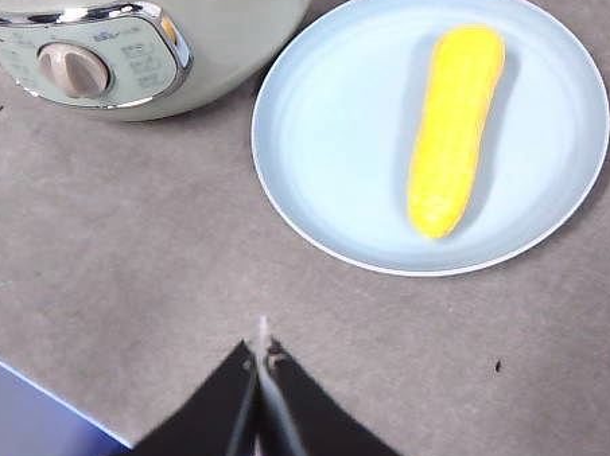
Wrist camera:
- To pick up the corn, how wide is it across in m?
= 0.034
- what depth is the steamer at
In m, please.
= 0.318
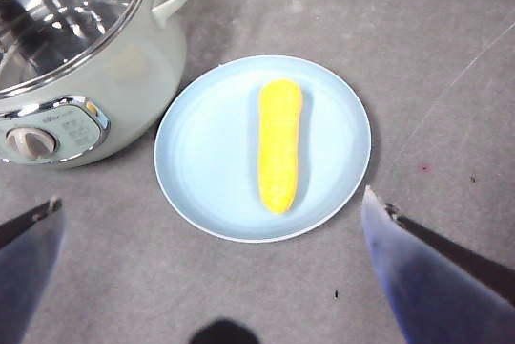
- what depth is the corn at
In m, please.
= 0.375
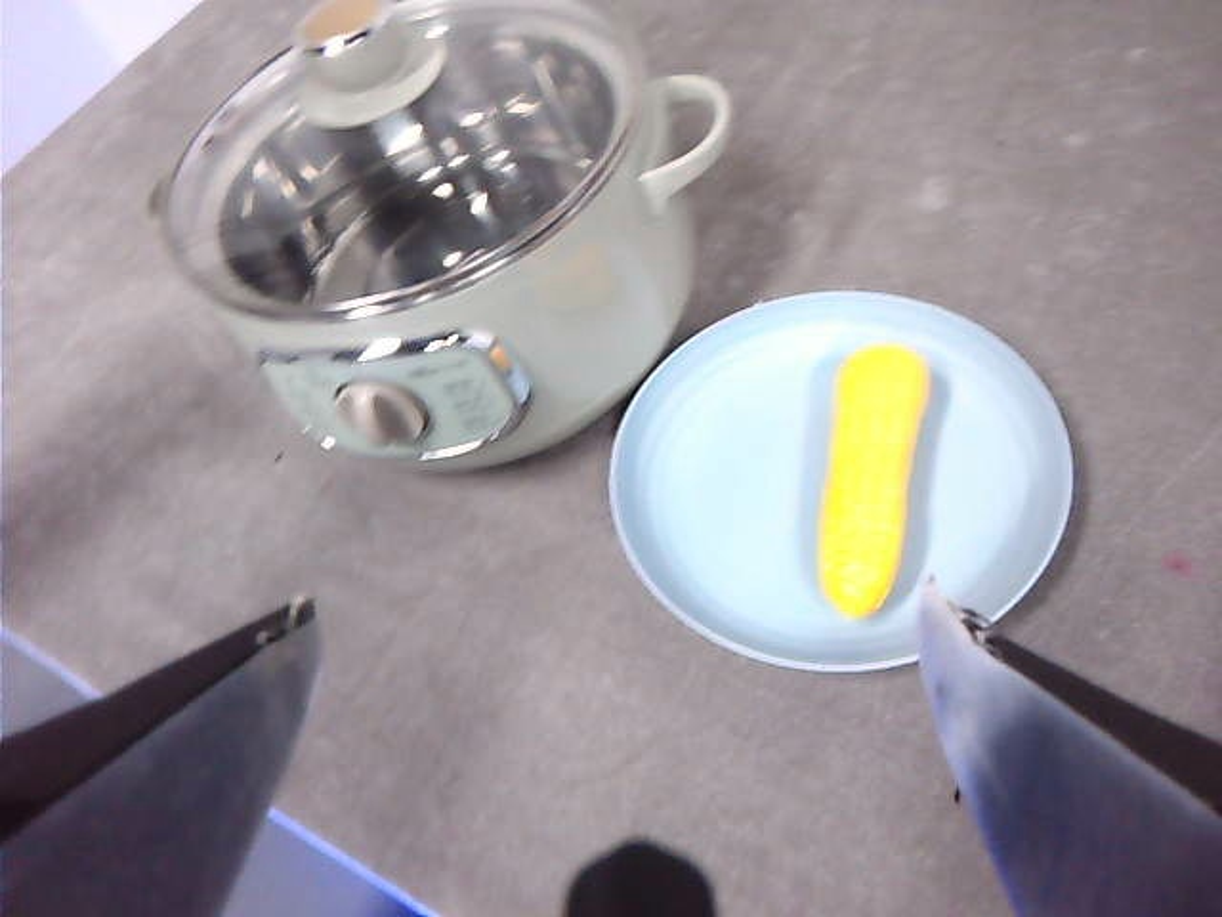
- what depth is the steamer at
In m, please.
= 0.374
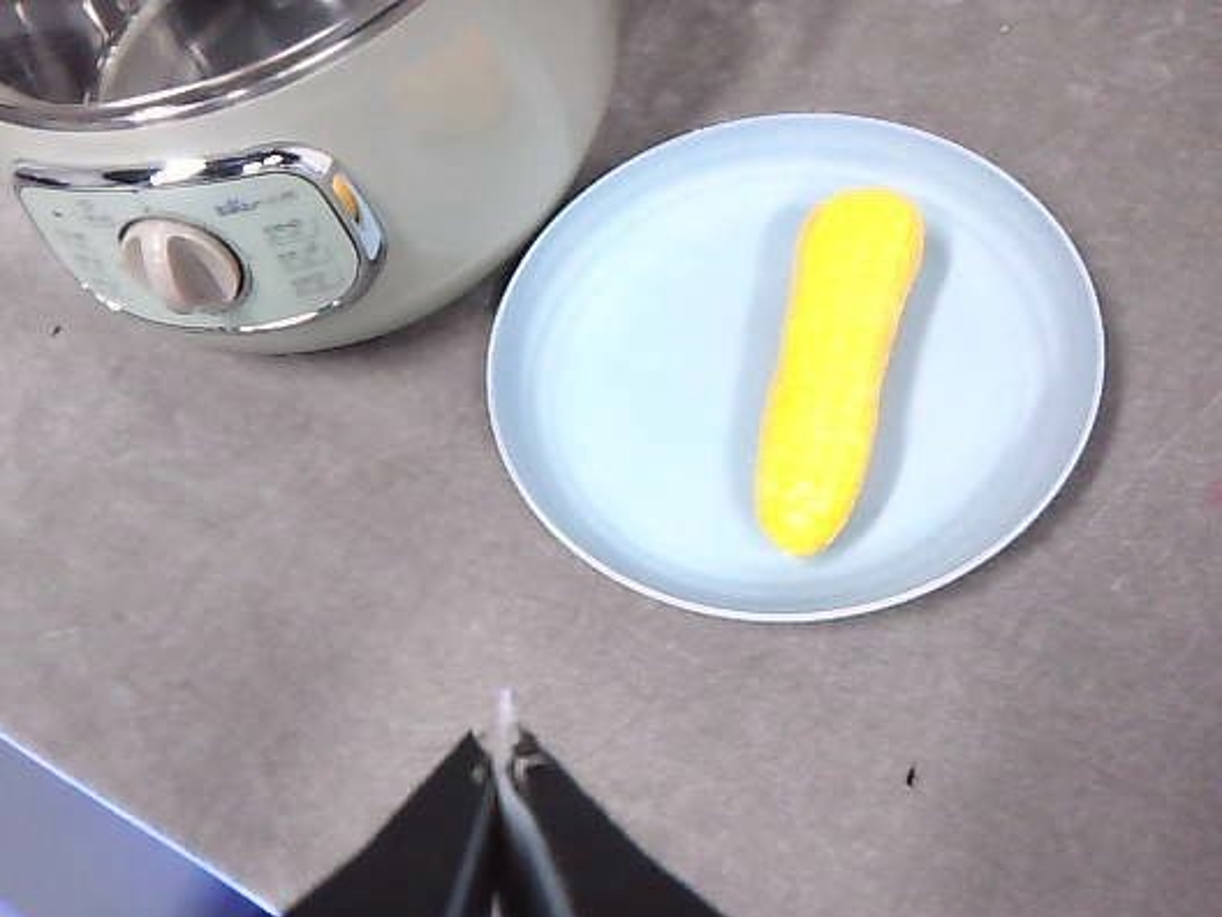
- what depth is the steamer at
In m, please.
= 0.343
